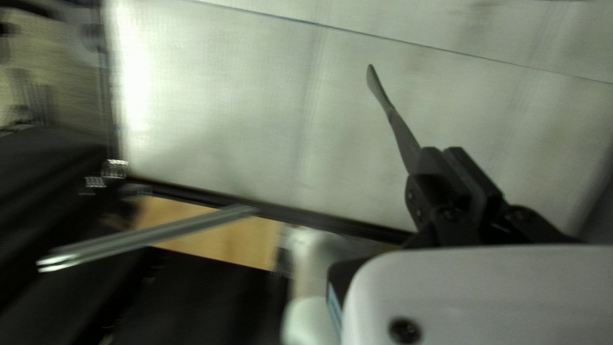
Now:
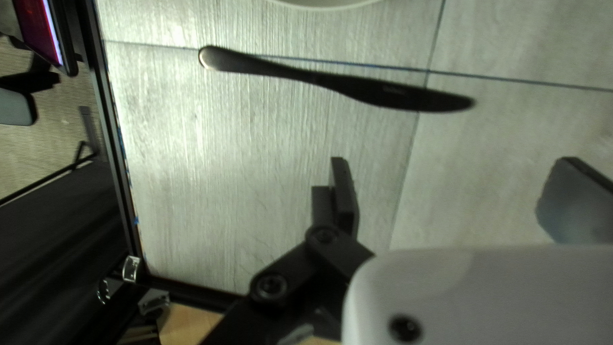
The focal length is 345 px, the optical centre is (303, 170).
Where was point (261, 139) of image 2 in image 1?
[219, 65]
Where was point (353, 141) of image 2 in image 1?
[278, 69]
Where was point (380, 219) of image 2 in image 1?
[294, 124]
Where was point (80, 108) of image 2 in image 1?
[18, 71]
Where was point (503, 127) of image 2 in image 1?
[361, 63]
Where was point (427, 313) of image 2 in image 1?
on the gripper
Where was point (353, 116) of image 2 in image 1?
[278, 52]
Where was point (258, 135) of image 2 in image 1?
[217, 63]
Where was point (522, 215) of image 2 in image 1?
[374, 120]
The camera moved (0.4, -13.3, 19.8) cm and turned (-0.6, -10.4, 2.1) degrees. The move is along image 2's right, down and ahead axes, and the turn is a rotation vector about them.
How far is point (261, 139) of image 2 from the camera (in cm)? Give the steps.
Match in image 1: (219, 65)
Lens distortion: small
Without the rotation = (219, 65) rotated by (0.6, 10.4, -2.1) degrees = (279, 66)
Parallax in y = 66 - 139 = -73 px
Pixels from centre = 66 - 170 = -104 px
Depth = (focal length * move down - pixels from centre * move ahead) / parallax = (345 * (-13.3) - (-104) * 19.8) / (-73) = (-4588.5 - (-2059.2)) / (-73) = -2529.3 / (-73) = 34.6 cm
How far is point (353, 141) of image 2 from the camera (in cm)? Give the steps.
Match in image 1: (278, 69)
Lens distortion: small
Without the rotation = (278, 69) rotated by (0.6, 10.4, -2.1) degrees = (337, 65)
Parallax in y = 65 - 141 = -76 px
Pixels from centre = 65 - 170 = -105 px
Depth = (focal length * move down - pixels from centre * move ahead) / parallax = (345 * (-13.3) - (-105) * 19.8) / (-76) = (-4588.5 - (-2079)) / (-76) = -2509.5 / (-76) = 33.0 cm
